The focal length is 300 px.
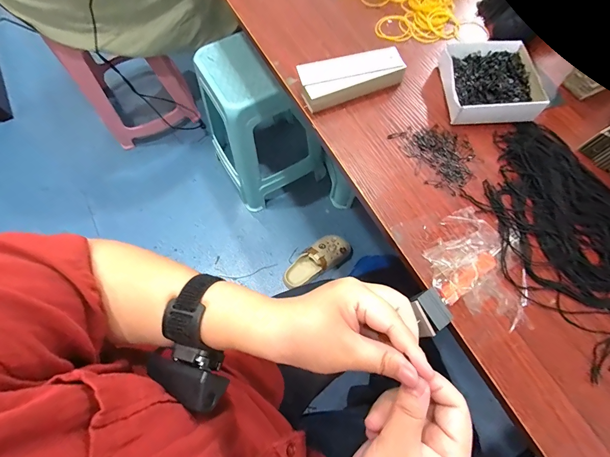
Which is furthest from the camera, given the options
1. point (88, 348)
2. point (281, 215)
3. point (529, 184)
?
point (281, 215)

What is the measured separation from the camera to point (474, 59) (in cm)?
38.0

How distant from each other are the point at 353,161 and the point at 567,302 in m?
0.243

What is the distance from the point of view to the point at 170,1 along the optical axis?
2.827ft

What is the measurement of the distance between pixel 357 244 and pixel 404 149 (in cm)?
71.2

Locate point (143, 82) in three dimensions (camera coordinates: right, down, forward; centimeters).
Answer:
(-74.7, -67.1, 140.2)

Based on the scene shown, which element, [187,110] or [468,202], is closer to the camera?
[468,202]

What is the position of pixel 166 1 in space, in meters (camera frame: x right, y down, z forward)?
(-0.391, -0.641, 0.858)

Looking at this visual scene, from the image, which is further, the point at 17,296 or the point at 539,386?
the point at 539,386

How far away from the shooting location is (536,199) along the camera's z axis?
315 millimetres

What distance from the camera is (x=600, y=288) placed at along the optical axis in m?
0.281

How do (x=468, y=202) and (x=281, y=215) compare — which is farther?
(x=281, y=215)

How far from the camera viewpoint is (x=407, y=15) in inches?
17.33

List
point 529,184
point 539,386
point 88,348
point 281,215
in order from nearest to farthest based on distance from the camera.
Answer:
point 88,348, point 539,386, point 529,184, point 281,215

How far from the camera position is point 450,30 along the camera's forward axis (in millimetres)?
428

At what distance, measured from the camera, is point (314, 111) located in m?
0.368

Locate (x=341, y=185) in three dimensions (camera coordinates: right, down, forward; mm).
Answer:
(134, -154, 1100)

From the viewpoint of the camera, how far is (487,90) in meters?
0.365

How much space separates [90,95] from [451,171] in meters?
1.217

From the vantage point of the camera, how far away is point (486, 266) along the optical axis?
0.290 metres

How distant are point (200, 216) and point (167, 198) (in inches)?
6.40

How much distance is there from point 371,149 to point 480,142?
0.424ft

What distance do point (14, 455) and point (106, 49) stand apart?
107.7cm
